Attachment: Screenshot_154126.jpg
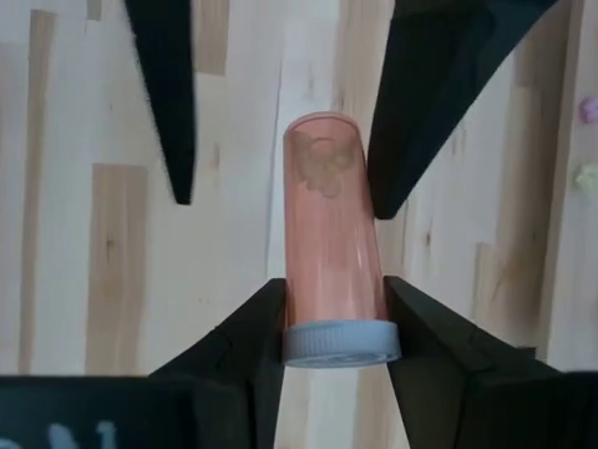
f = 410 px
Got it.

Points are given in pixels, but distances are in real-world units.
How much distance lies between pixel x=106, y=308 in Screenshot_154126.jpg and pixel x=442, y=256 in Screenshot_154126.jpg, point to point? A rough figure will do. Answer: 29 cm.
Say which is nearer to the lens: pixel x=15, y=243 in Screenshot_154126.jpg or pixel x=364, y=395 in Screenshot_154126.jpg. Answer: Pixel x=15, y=243 in Screenshot_154126.jpg.
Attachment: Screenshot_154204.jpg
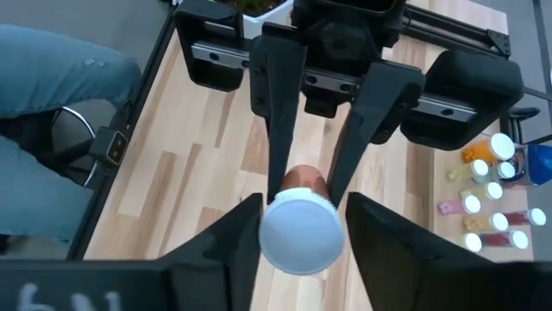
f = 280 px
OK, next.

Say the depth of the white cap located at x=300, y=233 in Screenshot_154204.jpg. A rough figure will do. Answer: 9 cm.
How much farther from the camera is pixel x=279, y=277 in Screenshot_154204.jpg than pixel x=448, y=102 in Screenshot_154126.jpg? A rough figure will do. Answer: 35 cm.
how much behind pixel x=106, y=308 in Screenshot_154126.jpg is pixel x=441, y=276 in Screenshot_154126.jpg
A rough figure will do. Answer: 8 cm.
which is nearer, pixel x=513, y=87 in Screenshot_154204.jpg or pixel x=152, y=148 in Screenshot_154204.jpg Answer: Pixel x=513, y=87 in Screenshot_154204.jpg.
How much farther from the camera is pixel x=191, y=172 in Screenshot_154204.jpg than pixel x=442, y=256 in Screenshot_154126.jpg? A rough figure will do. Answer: 9 cm.
